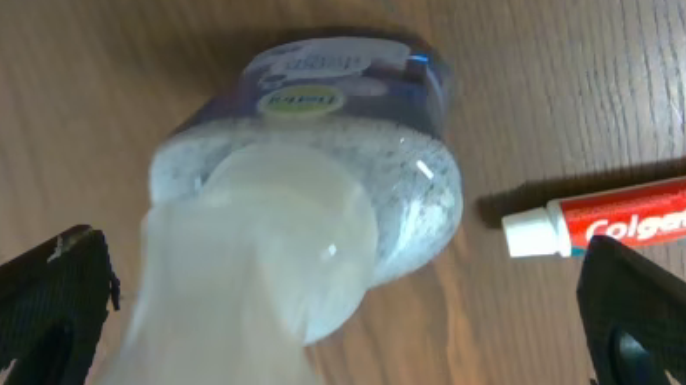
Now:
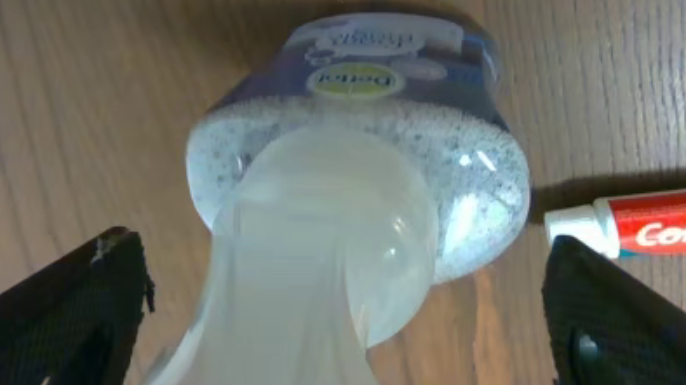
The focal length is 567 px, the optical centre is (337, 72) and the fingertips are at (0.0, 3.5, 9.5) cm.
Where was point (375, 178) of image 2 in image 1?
[316, 189]
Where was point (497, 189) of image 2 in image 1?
[430, 192]
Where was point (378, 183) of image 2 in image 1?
[319, 193]
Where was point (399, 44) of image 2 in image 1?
[346, 65]
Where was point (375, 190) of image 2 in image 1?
[316, 200]
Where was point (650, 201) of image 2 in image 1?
[596, 200]
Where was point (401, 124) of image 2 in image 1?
[339, 138]
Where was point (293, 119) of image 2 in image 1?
[243, 138]
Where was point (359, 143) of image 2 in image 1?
[302, 157]
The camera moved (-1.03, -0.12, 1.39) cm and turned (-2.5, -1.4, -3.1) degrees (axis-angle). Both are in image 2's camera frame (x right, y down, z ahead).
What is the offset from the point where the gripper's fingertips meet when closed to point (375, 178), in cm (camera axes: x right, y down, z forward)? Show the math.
Same point in image 1: (316, 189)
Lens distortion: small
Without the rotation = (316, 189) rotated by (2.5, 1.4, 3.1) degrees = (324, 162)
Parallax in x = 324 − 375 = -51 px
Pixels from centre = 324 − 337 = -13 px
Depth = (focal length × move right − pixels from centre × move ahead) ÷ parallax = (567 × (-1.03) − (-13) × 1.39) ÷ (-51) = (-584.01 − (-18.07)) ÷ (-51) = -565.94 ÷ (-51) = 11.1 cm
Right of the camera = (x − centre x) × depth ÷ focal length = (375 − 337) × 11.1 ÷ 567 = 0.7 cm
Down from the camera = (y − centre y) × depth ÷ focal length = (178 − 72) × 11.1 ÷ 567 = 2.1 cm
Offset = (right, down, depth) − fingertips = (0.7, 2.1, 11.1) − (0.0, 3.5, 9.5) = (0.7, -1.4, 1.6) cm
If I closed now, would that point be between the fingertips? no
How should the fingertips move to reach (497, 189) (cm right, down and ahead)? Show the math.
Same point in image 1: (430, 192)
Lens distortion: small
Without the rotation = (430, 192) rotated by (2.5, 1.4, 3.1) degrees = (437, 172)
Parallax in x = 437 − 497 = -60 px
Pixels from centre = 437 − 337 = 100 px
Depth = (focal length × move right − pixels from centre × move ahead) ÷ parallax = (567 × (-1.03) − 100 × 1.39) ÷ (-60) = (-584.01 − 139) ÷ (-60) = -723.01 ÷ (-60) = 12.1 cm
Right of the camera = (x − centre x) × depth ÷ focal length = (497 − 337) × 12.1 ÷ 567 = 3.4 cm
Down from the camera = (y − centre y) × depth ÷ focal length = (189 − 72) × 12.1 ÷ 567 = 2.5 cm
Offset = (right, down, depth) − fingertips = (3.4, 2.5, 12.1) − (0.0, 3.5, 9.5) = (3.4, -1.0, 2.6) cm
If I closed now, would that point be between the fingertips? no
